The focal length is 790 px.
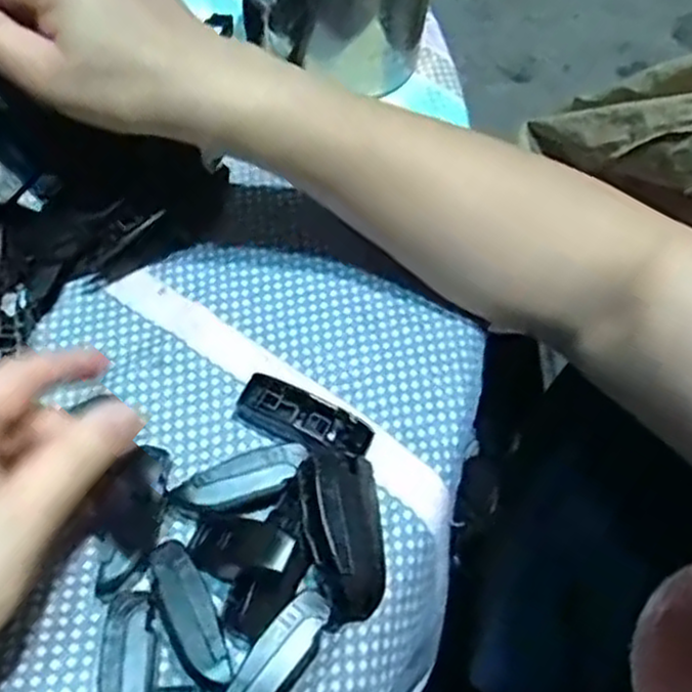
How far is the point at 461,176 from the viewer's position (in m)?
0.320

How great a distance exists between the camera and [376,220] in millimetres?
333

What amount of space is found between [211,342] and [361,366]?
0.067m

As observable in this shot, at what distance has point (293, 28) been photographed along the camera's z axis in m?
0.405

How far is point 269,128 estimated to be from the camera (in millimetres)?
298

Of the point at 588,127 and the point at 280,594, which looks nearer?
the point at 280,594

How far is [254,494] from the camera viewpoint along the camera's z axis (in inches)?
11.89

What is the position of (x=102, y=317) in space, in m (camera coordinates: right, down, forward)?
(-0.110, -0.013, 0.351)

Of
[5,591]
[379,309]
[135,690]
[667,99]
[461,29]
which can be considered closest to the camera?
[5,591]

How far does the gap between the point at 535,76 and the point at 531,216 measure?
4.676ft

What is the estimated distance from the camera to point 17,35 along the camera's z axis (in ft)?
0.896

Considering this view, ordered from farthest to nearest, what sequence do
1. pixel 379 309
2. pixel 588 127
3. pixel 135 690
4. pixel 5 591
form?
pixel 588 127, pixel 379 309, pixel 135 690, pixel 5 591

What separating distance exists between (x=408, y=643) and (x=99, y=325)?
0.183m

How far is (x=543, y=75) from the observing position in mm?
1620

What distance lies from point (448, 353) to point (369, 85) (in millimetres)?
167

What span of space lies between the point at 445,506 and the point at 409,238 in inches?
4.38

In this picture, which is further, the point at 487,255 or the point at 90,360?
the point at 487,255

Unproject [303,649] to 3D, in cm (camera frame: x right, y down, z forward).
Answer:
(-1.5, 10.2, 27.9)

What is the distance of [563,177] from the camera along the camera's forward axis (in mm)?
341

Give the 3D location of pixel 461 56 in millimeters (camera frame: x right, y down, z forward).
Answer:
(240, -605, 1623)

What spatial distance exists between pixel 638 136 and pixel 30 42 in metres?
0.781

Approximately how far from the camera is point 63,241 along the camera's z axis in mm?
344

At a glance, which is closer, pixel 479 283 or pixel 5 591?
pixel 5 591
